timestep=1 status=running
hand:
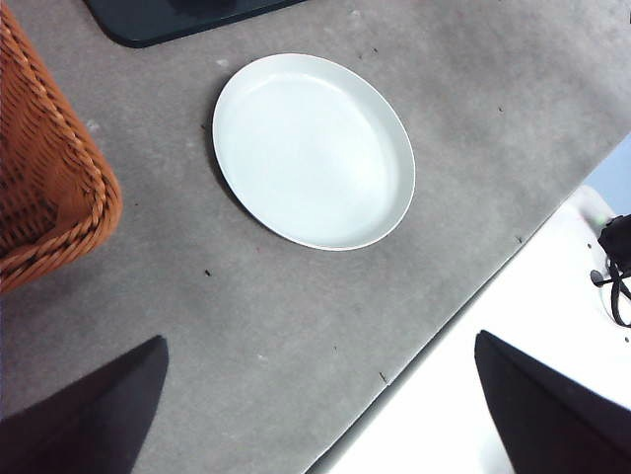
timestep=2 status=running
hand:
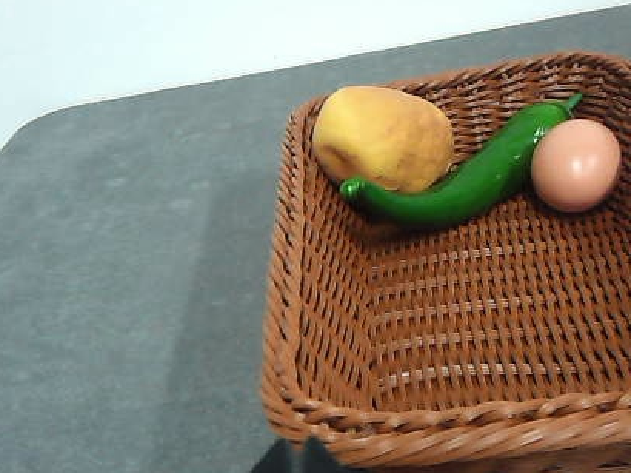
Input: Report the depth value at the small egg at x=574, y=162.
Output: Depth: 35.3 cm.
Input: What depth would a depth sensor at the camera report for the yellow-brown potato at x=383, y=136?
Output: 35.0 cm or so.
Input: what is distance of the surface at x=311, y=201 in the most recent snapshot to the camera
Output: 33.1 cm or so.
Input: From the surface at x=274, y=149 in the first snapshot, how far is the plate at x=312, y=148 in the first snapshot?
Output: Estimated: 3.7 cm.
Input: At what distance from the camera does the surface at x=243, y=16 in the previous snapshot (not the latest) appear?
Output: Depth: 41.8 cm.
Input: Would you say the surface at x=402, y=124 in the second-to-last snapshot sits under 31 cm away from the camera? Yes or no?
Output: No.
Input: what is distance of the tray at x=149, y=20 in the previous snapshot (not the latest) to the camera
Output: It's 37.3 cm away.
